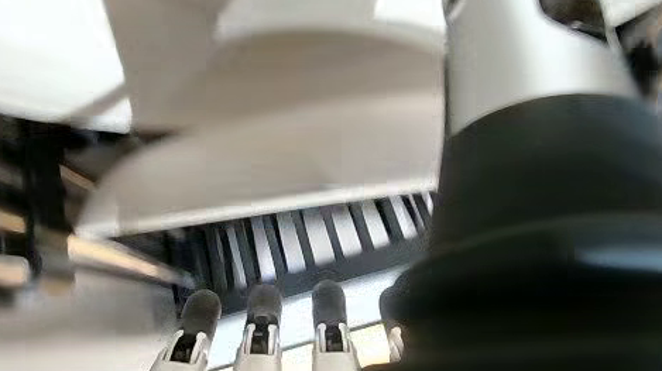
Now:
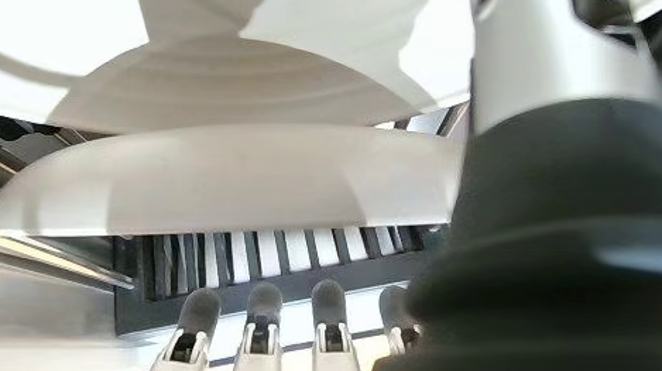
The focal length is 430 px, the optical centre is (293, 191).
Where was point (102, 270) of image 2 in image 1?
[164, 270]
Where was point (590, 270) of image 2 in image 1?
on the gripper
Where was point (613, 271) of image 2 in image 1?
on the gripper
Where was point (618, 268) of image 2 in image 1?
on the gripper
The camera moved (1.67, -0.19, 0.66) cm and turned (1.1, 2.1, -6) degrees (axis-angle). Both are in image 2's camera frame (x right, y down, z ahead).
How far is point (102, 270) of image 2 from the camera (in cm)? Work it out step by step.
In image 1: (164, 270)
Lens distortion: small
With the camera's turn undone = (164, 270) rotated by (-1.1, -2.1, 6) degrees = (138, 265)
Disparity in x = 138 - 102 = 36 px
Pixels from centre = 138 - 293 = -155 px
Depth = (focal length · move right - pixels from centre · move ahead) / disparity = (430 · 1.67 - (-155) · 0.66) / 36 = (718.1 - (-102.3)) / 36 = 820.4 / 36 = 22.8 cm
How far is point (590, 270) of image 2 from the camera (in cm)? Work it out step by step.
In image 1: it moves with the camera, so can't triangulate
Depth by eye ≈ 4.4 cm
